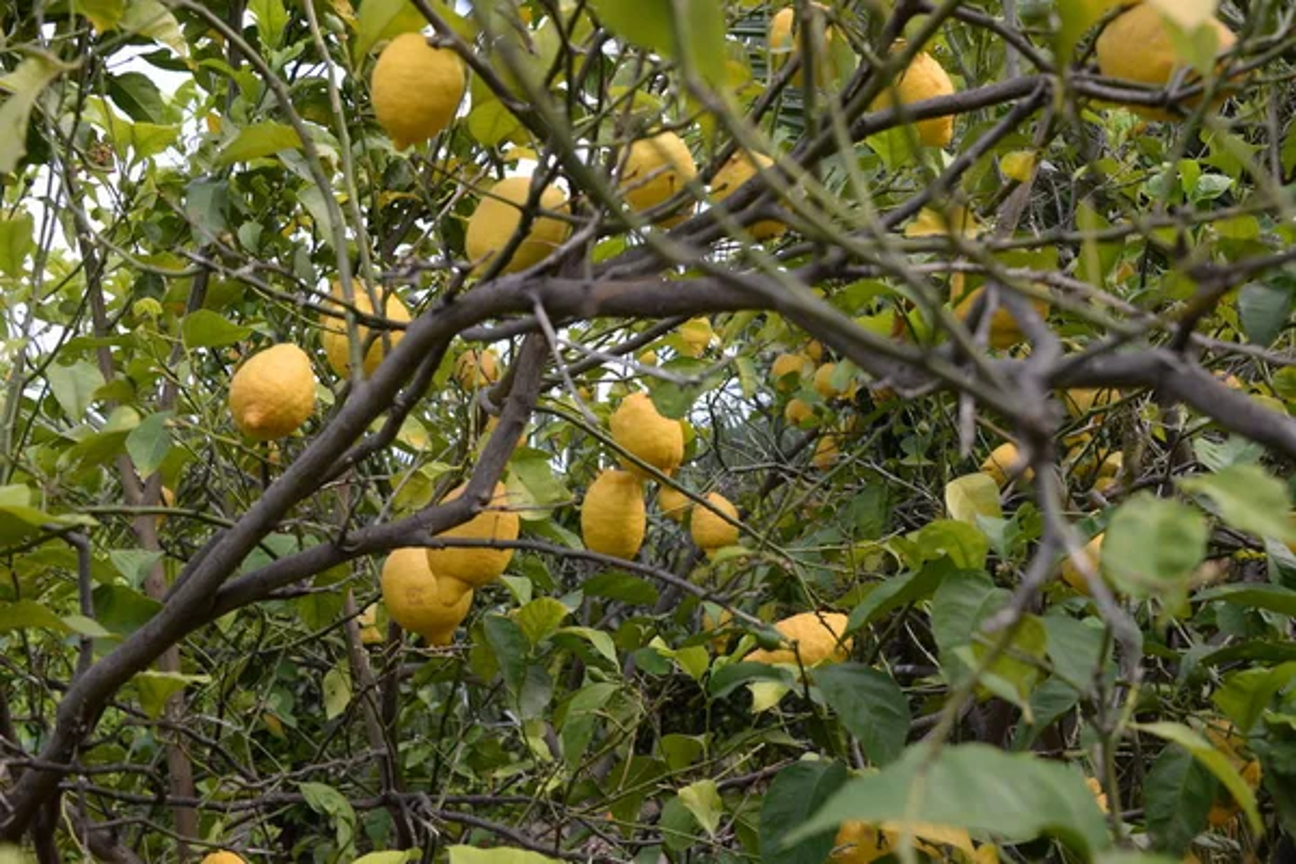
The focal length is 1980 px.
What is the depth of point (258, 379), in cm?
171.4
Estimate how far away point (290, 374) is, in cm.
172.7
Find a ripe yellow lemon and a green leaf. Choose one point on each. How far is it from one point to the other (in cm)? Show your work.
Ripe yellow lemon: pixel (415, 89), depth ≈ 140.6 cm
Green leaf: pixel (973, 798), depth ≈ 80.2 cm
Difference in the image plane ≈ 49.1 cm
Depth difference = 140.6 − 80.2 = 60.4 cm
Distance = √(difference in the image plane² + depth difference²) = √(49.1² + 60.4²) = 77.8 cm
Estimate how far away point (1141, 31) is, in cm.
125.0
